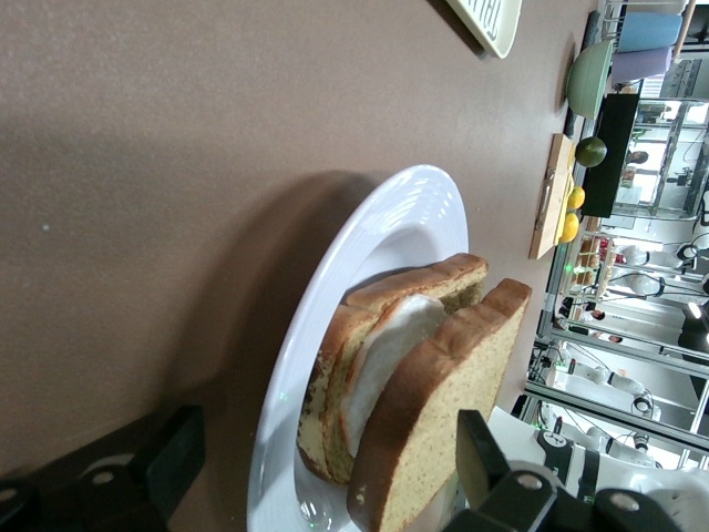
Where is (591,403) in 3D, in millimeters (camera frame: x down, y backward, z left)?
(392, -1255, -686)

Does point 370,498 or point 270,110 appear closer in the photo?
point 270,110

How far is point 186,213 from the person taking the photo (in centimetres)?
13.3

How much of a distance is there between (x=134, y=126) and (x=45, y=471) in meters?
0.093

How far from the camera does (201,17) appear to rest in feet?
0.402

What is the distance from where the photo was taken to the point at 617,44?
37.18 inches

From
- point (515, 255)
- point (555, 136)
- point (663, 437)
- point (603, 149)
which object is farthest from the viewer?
point (663, 437)

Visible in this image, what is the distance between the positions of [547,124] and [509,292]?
56.0 centimetres

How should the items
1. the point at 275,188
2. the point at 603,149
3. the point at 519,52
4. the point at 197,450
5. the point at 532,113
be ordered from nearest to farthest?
the point at 197,450
the point at 275,188
the point at 519,52
the point at 532,113
the point at 603,149

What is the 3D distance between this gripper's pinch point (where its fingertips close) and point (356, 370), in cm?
3.8

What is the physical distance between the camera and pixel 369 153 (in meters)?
0.222

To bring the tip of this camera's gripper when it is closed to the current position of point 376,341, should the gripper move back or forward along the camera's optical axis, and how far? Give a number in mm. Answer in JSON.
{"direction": "forward", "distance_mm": 40}

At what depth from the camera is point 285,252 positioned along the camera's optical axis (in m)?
0.179

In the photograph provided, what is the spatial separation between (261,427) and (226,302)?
0.156 feet

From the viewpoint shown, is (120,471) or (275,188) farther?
(275,188)

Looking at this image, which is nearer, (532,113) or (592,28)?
(532,113)

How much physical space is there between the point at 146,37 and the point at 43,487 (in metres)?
0.121

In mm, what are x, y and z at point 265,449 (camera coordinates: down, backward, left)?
(55, -132, 29)

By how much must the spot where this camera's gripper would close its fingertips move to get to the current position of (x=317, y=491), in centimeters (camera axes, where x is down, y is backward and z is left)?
(4.7, -4.7, 1.0)

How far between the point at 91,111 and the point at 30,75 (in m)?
0.013

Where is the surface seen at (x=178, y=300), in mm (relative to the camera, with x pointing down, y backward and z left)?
(10, -137, 57)

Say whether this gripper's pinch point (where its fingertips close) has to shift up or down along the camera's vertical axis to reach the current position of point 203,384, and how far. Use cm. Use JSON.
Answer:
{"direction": "up", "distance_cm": 2.2}

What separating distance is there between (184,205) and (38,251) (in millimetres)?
41

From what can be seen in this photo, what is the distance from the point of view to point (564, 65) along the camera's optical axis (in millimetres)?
711

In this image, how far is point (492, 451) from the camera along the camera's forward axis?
0.120m

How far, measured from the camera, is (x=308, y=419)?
197 mm

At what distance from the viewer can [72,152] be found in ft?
0.331
